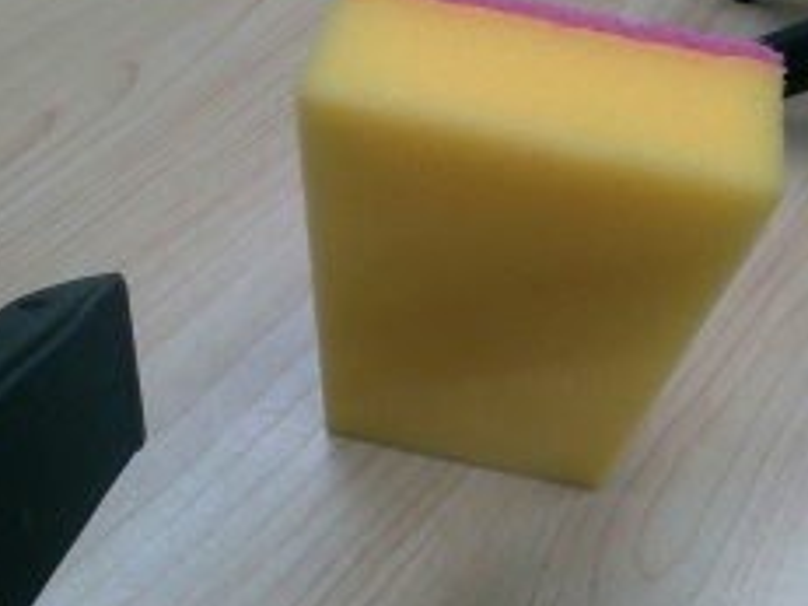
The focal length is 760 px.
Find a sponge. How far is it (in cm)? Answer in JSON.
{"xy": [543, 141], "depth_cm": 10.4}
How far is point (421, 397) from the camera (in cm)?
16.5
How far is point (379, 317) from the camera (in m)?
0.143
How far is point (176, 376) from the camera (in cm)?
19.5
